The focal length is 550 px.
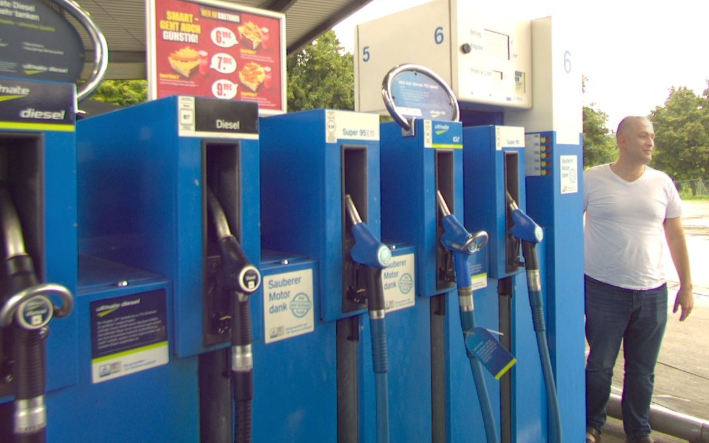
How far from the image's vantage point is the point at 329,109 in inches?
60.8

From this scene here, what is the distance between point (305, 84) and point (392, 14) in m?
0.58

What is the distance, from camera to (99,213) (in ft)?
7.39

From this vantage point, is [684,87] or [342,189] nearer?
[342,189]

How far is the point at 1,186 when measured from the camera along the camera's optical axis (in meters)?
1.42

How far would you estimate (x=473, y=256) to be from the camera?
420 inches

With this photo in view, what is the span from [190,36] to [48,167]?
52 centimetres

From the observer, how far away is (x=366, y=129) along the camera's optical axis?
180 centimetres

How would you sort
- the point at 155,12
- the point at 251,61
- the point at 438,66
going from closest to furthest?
the point at 155,12 < the point at 251,61 < the point at 438,66

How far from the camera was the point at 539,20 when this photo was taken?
7.48 ft

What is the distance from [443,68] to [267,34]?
23.0 inches

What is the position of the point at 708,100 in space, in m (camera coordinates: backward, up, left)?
(-50.67, 10.60, -32.05)

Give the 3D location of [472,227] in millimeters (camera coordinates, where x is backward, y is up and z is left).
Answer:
(-16303, -131, -3420)

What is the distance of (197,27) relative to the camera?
1.30 m

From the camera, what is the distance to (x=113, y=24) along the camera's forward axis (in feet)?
3.39

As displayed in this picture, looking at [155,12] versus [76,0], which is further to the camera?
[155,12]

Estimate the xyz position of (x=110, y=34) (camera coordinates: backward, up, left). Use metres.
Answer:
(-1.04, 0.36, 0.48)

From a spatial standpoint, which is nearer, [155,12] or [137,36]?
[137,36]

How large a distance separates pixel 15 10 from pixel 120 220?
148 centimetres

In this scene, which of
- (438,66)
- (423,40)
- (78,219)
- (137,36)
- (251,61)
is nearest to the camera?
(137,36)

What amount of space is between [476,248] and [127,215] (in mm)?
10030

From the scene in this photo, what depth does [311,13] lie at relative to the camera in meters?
1.48

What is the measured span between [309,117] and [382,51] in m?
0.58
